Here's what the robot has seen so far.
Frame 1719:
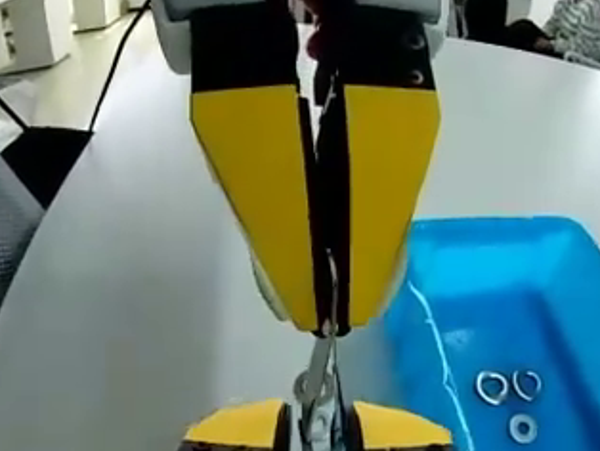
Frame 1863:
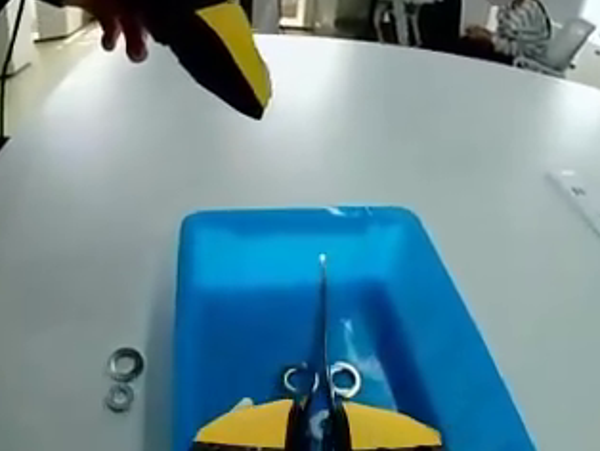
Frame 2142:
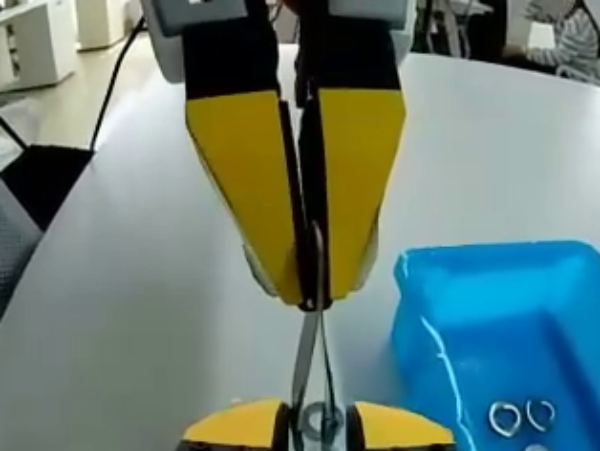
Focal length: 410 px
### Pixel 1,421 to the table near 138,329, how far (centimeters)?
9.4

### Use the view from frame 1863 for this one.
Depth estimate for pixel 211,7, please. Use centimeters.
13.5

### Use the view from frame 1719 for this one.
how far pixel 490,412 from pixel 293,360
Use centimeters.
9.8

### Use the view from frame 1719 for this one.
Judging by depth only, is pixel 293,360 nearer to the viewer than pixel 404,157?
nope

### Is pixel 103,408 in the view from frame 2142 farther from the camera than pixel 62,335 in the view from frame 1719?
nope

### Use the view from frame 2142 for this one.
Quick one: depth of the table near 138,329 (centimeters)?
19.6

